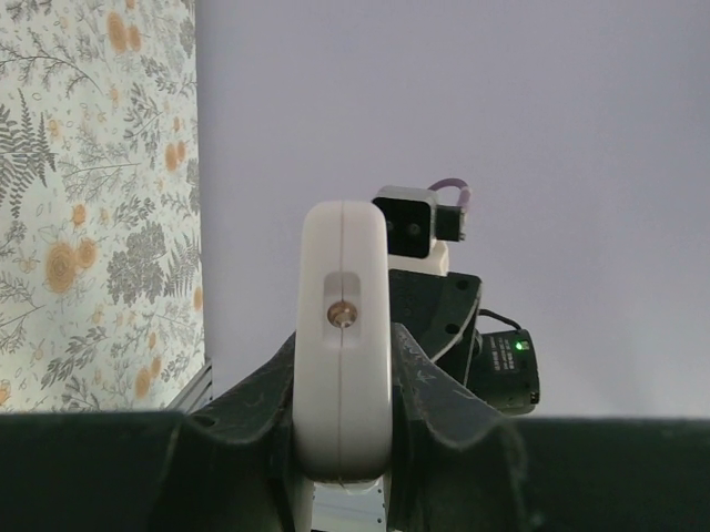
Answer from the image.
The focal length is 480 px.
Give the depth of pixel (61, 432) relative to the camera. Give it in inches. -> 1.4 in
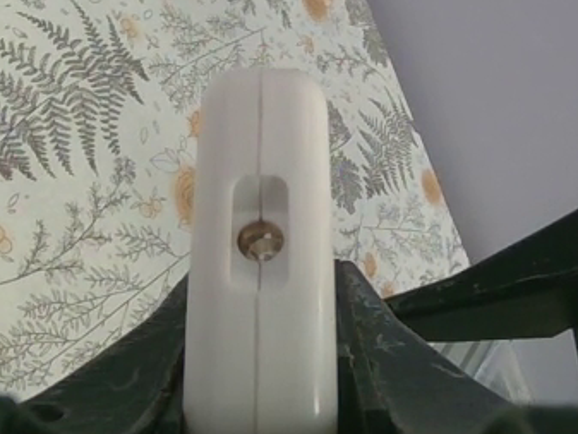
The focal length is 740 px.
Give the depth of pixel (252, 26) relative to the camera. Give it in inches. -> 23.5 in
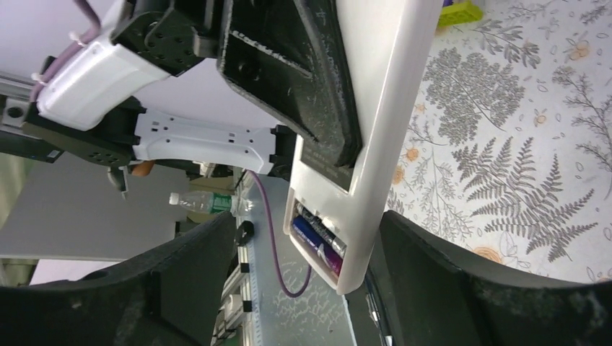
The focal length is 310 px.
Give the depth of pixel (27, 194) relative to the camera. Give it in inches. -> 65.9 in
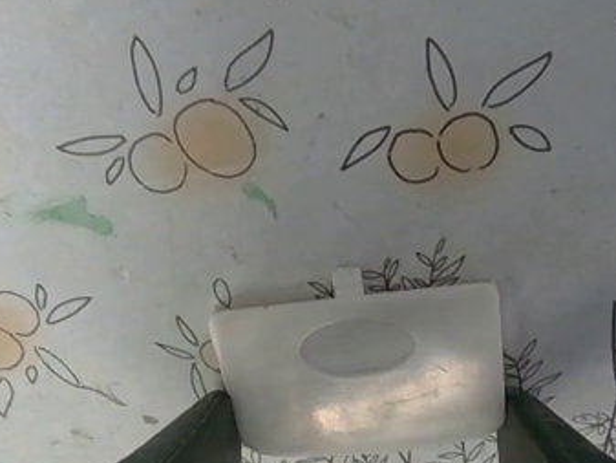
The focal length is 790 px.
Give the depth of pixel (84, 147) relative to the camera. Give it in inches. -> 4.7 in
